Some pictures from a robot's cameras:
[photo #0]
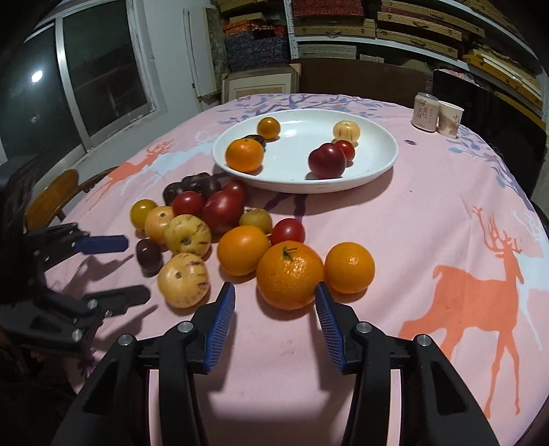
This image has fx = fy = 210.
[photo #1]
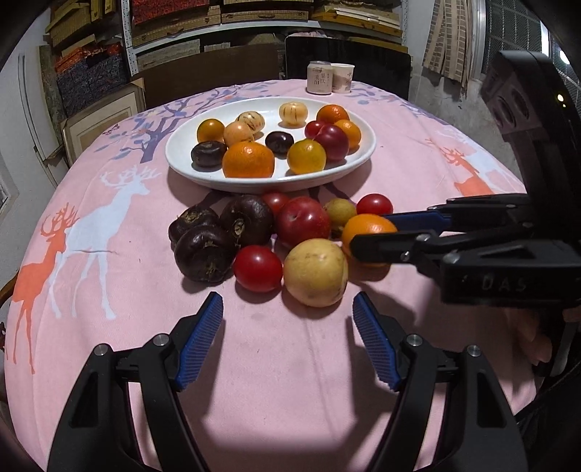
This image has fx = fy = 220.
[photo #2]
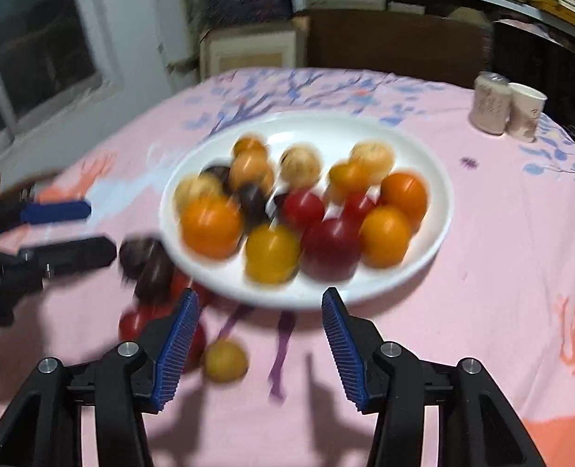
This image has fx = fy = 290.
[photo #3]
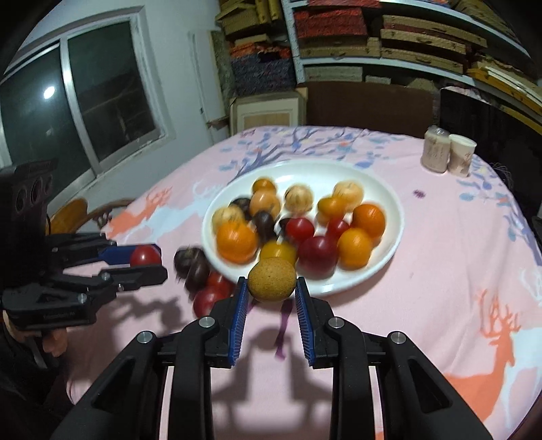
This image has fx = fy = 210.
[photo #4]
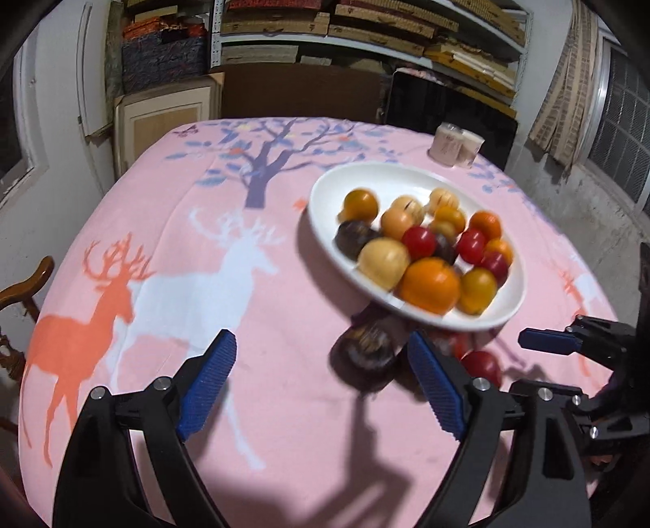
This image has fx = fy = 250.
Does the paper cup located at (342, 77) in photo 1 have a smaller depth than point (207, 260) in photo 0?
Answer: no
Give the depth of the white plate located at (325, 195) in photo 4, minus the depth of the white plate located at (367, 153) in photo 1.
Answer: 5.8 cm
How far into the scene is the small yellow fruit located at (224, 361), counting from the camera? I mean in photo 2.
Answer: 14.8 cm
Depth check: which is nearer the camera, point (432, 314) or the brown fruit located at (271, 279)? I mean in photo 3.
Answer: the brown fruit located at (271, 279)
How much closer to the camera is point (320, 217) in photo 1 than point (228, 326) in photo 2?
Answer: 4.1 cm
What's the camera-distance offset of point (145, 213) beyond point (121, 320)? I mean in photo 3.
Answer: 17.8 cm
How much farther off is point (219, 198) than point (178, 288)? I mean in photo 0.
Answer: 5.1 cm
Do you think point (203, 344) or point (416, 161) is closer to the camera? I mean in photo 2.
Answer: point (203, 344)
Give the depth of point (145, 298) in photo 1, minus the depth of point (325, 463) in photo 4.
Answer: 2.1 cm
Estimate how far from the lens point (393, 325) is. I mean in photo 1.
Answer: 8.3 cm
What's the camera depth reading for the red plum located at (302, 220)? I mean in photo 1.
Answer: 14.2 cm
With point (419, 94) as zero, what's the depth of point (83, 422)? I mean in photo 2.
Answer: -33.2 cm
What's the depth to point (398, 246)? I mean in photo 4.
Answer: 18.3 cm
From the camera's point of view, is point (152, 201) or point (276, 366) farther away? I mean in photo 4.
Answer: point (152, 201)
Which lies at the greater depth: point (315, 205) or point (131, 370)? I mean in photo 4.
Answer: point (315, 205)
